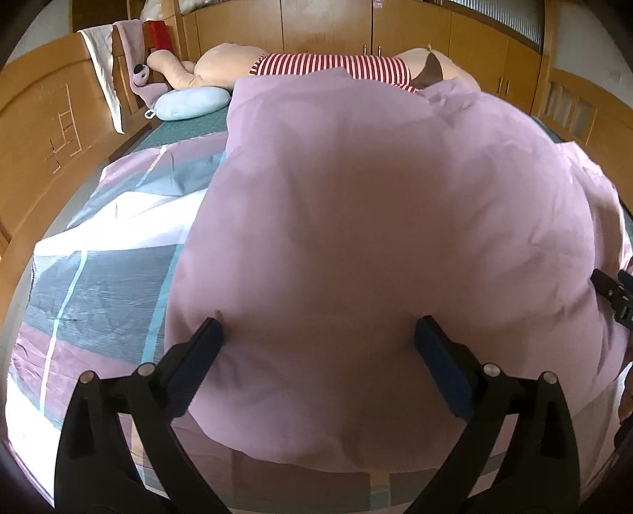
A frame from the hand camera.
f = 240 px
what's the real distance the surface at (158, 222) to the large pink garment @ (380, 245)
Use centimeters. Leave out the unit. 29.2
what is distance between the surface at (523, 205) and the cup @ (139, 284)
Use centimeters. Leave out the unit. no cup in view
